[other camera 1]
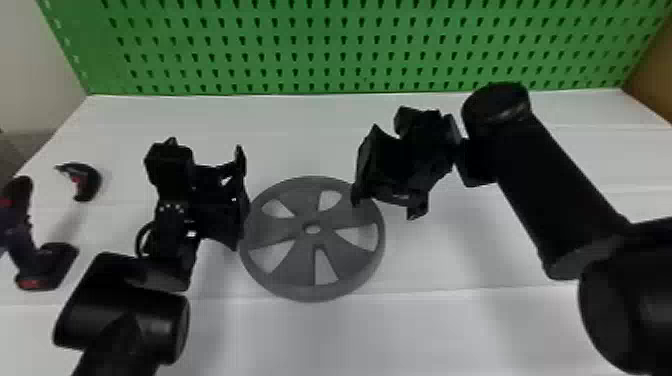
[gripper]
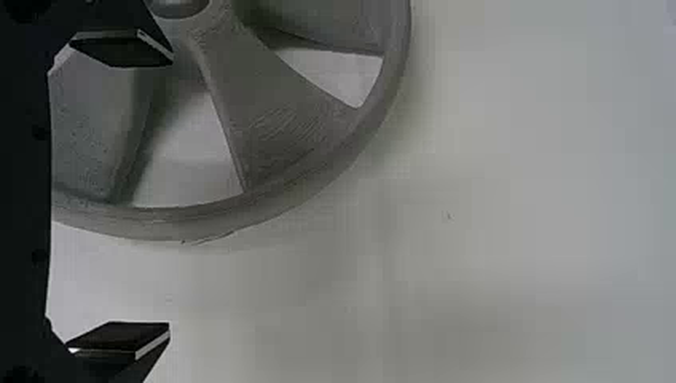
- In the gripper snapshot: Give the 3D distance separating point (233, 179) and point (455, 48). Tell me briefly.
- About 203mm, straight-line.
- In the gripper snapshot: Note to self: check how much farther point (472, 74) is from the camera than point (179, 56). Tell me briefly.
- Roughly 56mm farther from the camera.
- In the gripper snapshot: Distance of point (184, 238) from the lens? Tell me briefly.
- Around 186mm.
